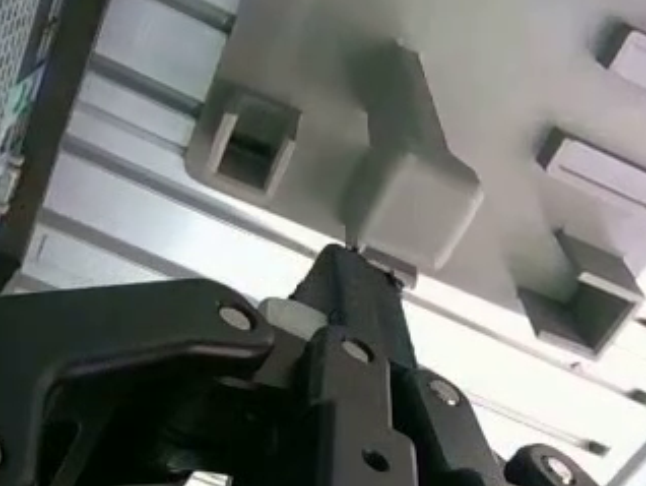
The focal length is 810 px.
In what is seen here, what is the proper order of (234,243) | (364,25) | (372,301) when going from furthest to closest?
(234,243), (364,25), (372,301)

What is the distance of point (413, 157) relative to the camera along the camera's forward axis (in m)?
0.220

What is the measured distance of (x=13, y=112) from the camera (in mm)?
314

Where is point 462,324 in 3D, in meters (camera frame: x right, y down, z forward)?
(0.070, 0.042, 0.409)

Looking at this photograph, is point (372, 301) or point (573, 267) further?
point (573, 267)

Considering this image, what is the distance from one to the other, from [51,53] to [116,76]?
0.102 feet

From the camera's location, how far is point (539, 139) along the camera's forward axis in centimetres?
35.8

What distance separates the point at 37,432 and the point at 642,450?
433 millimetres

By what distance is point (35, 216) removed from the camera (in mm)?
363

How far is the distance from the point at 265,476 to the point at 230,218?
0.284m

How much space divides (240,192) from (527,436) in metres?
0.221

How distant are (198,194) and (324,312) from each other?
0.799 feet

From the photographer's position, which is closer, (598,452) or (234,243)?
(234,243)

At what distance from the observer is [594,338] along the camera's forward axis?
367mm

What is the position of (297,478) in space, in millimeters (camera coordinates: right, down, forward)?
(-3, 27, 91)

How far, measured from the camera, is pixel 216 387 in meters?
0.106

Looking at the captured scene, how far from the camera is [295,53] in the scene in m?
0.345

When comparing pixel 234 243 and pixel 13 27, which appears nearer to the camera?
pixel 13 27

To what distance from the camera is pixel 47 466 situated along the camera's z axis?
0.092 meters

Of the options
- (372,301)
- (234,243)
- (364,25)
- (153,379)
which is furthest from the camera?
(234,243)

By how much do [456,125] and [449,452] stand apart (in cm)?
26.2

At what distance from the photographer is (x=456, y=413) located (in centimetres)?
12.2

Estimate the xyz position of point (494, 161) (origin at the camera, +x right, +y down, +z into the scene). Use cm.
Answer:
(7.5, -3.5, 36.3)
